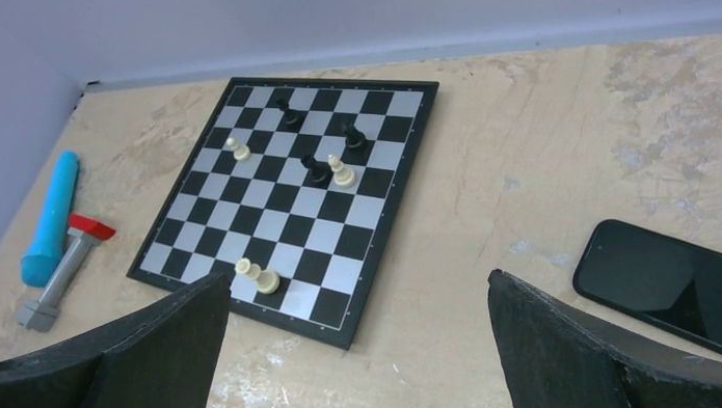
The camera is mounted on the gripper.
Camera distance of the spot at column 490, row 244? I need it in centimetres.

Looks like 43.3 cm.

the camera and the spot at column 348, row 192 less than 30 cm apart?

No

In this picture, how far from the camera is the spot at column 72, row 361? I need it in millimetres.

It's about 69 mm away.

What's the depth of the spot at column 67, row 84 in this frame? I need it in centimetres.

The camera is 85.6 cm from the spot at column 67, row 84.

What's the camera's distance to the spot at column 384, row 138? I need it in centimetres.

The camera is 51.4 cm from the spot at column 384, row 138.

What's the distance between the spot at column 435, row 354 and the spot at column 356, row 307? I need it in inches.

3.3 in

